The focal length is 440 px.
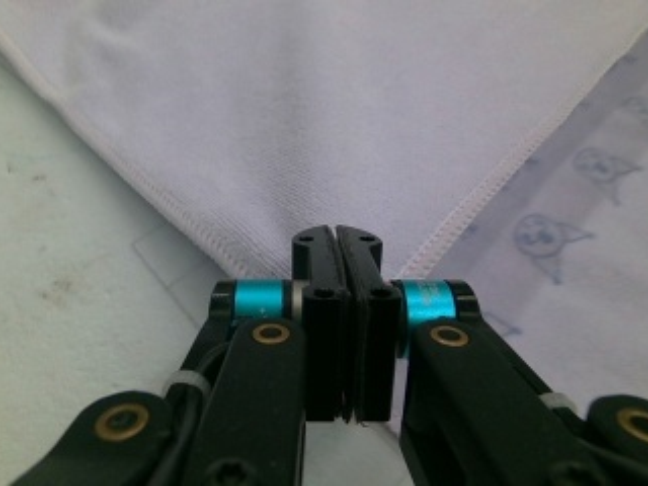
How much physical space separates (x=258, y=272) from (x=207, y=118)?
0.09 meters

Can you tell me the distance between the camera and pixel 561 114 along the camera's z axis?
0.681ft

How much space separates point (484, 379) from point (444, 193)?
0.12m

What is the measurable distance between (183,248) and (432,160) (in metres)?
0.11

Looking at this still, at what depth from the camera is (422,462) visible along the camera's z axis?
7.3 centimetres

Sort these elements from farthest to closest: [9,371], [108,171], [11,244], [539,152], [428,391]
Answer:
[539,152], [108,171], [11,244], [9,371], [428,391]

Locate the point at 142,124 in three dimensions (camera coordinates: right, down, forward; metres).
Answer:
(-0.077, -0.050, 0.180)

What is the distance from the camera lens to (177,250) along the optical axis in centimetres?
16.0

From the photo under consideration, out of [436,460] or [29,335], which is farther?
[29,335]

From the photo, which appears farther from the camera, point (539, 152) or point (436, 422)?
point (539, 152)

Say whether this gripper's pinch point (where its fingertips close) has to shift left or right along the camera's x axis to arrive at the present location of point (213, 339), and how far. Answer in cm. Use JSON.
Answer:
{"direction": "left", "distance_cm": 2.1}

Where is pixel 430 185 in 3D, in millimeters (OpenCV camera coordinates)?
(41, -23, 177)

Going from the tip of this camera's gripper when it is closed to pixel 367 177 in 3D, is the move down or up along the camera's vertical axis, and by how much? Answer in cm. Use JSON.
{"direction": "up", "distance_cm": 3.3}

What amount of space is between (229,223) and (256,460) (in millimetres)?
107

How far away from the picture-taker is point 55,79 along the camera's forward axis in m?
0.19

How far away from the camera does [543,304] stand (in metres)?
0.16

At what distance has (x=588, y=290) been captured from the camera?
0.17 metres

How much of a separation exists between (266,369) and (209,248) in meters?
0.08

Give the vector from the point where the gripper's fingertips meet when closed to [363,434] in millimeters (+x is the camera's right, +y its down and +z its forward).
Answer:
(11, 50, 19)

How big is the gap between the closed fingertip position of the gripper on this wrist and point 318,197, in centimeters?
5.6

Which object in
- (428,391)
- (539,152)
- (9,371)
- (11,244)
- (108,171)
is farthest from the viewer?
(539,152)

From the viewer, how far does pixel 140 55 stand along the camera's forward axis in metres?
0.20

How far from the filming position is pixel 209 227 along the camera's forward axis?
0.14 metres

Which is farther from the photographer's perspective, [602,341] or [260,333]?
[602,341]

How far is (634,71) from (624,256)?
126 millimetres

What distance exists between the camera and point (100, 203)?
167 mm

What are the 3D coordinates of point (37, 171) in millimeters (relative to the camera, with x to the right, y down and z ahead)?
(-119, -30, 173)
